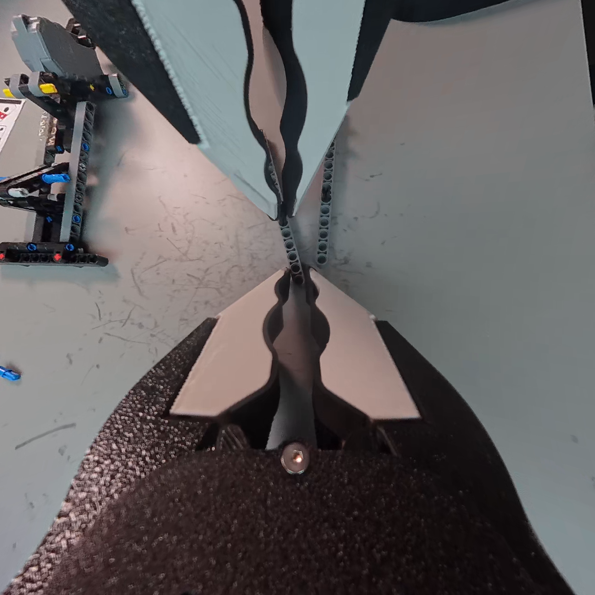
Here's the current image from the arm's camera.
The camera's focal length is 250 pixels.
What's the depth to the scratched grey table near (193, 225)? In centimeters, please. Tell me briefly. Close to 17.7cm.
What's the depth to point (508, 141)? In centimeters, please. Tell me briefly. Close to 15.3cm.
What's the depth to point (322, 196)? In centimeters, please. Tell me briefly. Close to 15.6cm.
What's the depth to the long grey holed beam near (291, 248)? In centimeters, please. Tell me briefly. Close to 15.6cm.
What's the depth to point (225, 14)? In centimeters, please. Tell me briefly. Close to 6.5cm.
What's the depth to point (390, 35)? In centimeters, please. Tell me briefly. Close to 18.5cm.
